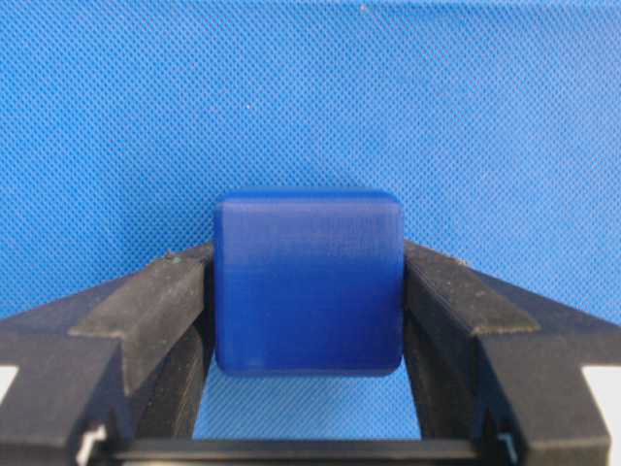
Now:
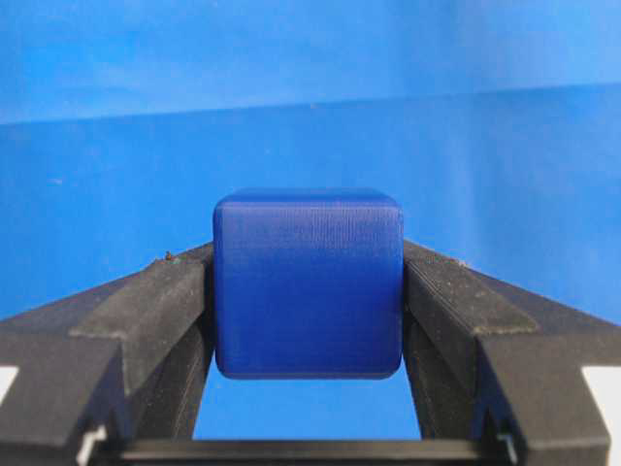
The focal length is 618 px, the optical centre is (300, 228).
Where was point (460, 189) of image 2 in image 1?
out of view
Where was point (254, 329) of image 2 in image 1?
moved
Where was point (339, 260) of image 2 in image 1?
moved
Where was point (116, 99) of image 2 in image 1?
out of view
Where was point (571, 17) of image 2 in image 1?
out of view
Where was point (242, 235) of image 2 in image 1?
moved
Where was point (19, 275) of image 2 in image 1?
out of view
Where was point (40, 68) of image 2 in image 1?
out of view
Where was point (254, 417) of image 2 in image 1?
out of view
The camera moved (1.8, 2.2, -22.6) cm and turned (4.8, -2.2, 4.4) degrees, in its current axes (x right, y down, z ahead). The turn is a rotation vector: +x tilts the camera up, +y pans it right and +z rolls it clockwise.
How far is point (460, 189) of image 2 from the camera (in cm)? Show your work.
In image 1: out of view, so can't triangulate
Depth by eye ~ 39.3 cm
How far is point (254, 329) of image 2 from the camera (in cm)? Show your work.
In image 1: it moved, so can't triangulate
Depth by eye ~ 13.0 cm
